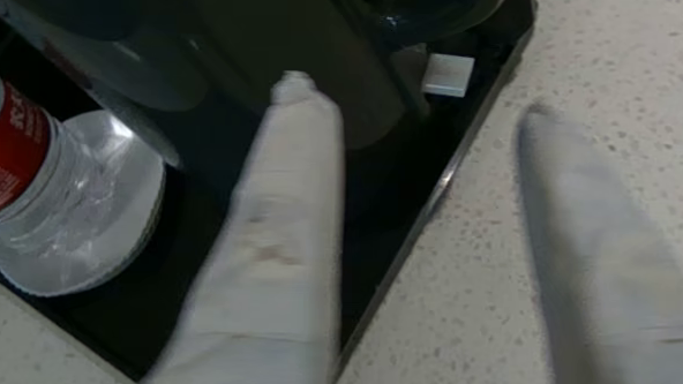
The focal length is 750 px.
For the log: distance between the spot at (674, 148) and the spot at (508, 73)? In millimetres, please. ~81 mm.
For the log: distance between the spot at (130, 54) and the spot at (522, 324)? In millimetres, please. ~186 mm.
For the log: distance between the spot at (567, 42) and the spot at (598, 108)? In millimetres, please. ~40 mm.
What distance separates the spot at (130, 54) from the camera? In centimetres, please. ~22.5 cm.
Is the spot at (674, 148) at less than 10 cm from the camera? No.
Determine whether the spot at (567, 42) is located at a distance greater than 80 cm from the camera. No.
